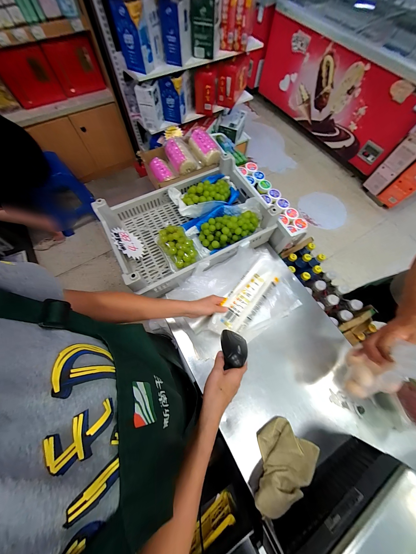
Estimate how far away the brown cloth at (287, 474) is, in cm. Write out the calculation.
Opposite edges: (279, 416), (276, 519)
Physical size ≈ 26.8 cm
Size in pixels = √((279 − 276)² + (519 − 416)²) = 103 px
Focal length ≈ 190 px
Distance = focal length × physical size / size in pixels = 190 × 26.8 / 103 = 49.4 cm
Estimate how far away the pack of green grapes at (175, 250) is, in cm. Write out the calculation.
Opposite edges: (163, 228), (191, 265)
Physical size ≈ 16.6 cm
Size in pixels = √((191 − 163)² + (265 − 228)²) = 46 px
Distance = focal length × physical size / size in pixels = 190 × 16.6 / 46 = 68.6 cm
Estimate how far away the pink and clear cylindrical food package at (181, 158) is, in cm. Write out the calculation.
Opposite edges: (169, 138), (191, 172)
Physical size ≈ 17.0 cm
Size in pixels = √((191 − 169)² + (172 − 138)²) = 40 px
Distance = focal length × physical size / size in pixels = 190 × 17.0 / 40 = 80.8 cm
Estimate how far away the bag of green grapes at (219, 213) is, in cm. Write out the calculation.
Opposite edges: (189, 237), (259, 202)
Physical size ≈ 29.6 cm
Size in pixels = √((259 − 189)² + (237 − 202)²) = 78 px
Distance = focal length × physical size / size in pixels = 190 × 29.6 / 78 = 72.1 cm
